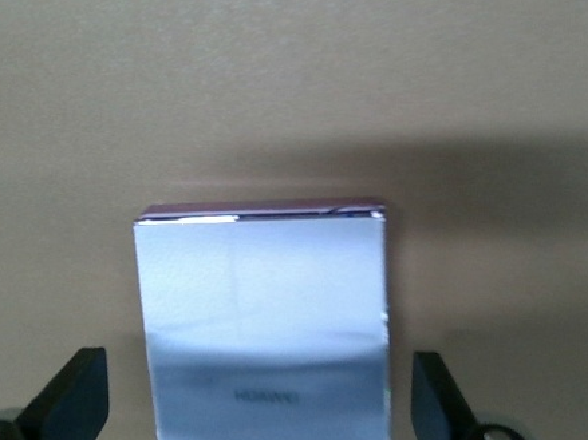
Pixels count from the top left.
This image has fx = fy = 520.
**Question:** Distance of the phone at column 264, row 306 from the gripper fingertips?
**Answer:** About 2.8cm straight-line.

